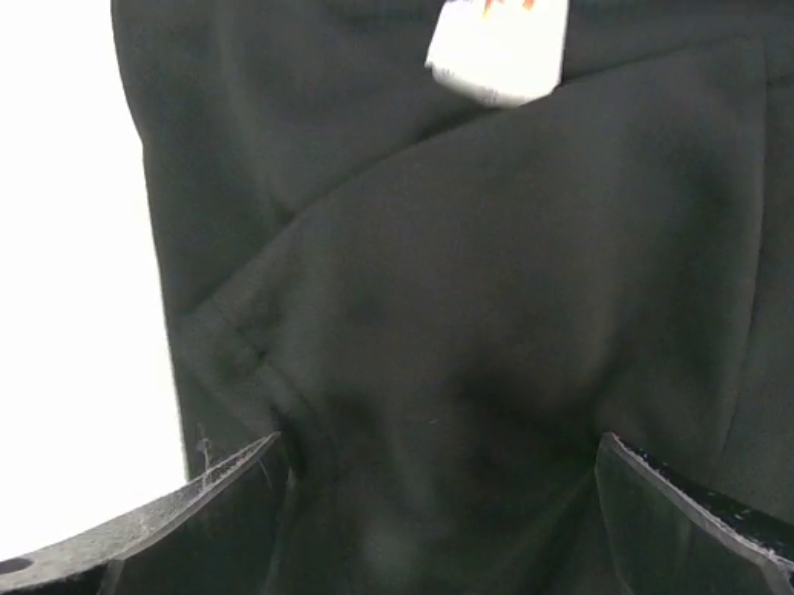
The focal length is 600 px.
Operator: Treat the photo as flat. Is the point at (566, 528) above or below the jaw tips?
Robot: below
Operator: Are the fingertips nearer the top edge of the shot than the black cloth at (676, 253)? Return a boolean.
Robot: false
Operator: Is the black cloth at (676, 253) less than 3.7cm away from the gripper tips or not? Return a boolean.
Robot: false
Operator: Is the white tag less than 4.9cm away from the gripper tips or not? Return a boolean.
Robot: false
